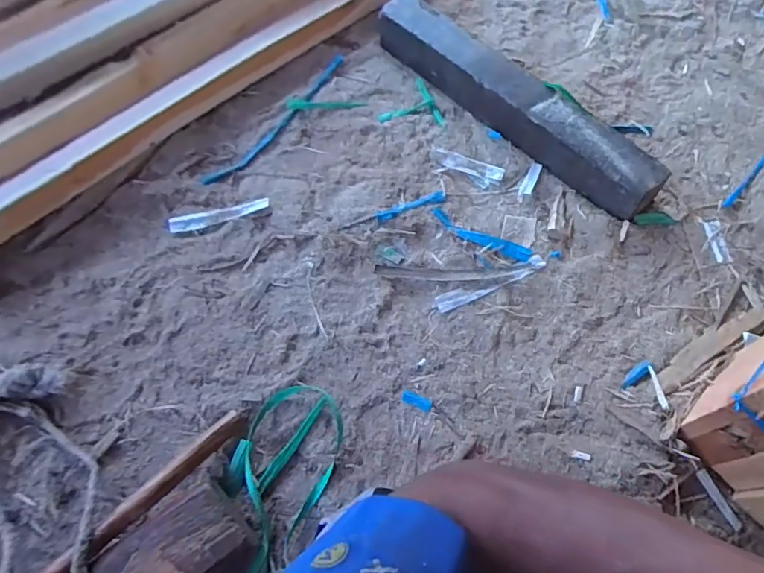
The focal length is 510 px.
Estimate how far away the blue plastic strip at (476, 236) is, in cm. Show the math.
Edges: (433, 214), (531, 258)
Physical size ≈ 19.9 cm
Apparent size = √((531 − 433)² + (258 − 214)²) = 107 px
Distance from the camera = focal length × physical size / apparent size = 510 × 19.9 / 107 = 94.9 cm
